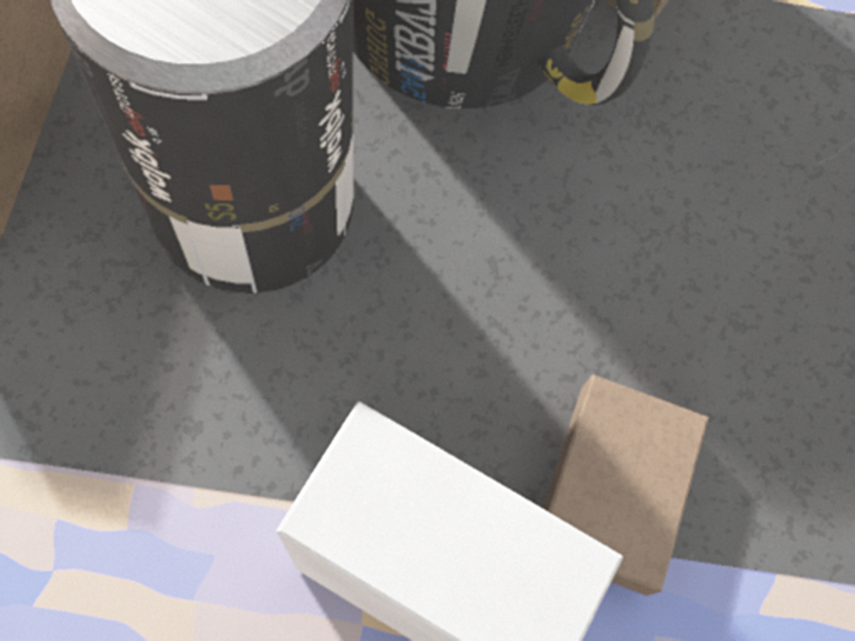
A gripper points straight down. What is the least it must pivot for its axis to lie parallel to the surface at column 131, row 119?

0 degrees.

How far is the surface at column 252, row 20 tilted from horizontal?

0 degrees.

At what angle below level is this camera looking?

70 degrees.

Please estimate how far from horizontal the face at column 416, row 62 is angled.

86 degrees.

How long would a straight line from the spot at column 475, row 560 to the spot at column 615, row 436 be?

9.2 centimetres.

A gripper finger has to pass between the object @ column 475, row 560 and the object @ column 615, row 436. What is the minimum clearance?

0.6 centimetres.

